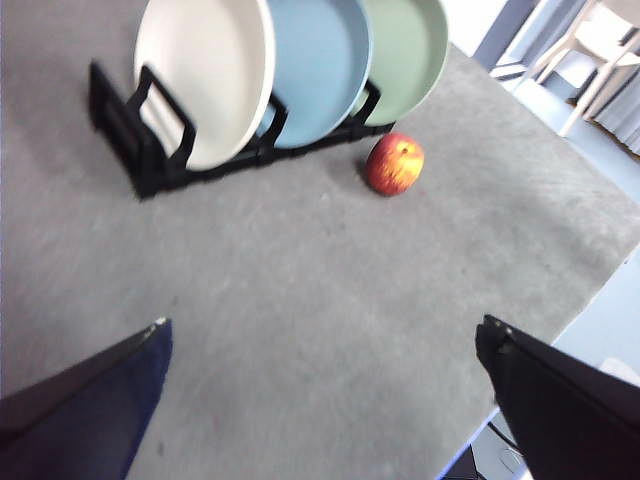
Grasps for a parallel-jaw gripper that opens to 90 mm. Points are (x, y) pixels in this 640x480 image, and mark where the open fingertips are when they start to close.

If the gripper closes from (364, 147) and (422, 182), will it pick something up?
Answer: Yes

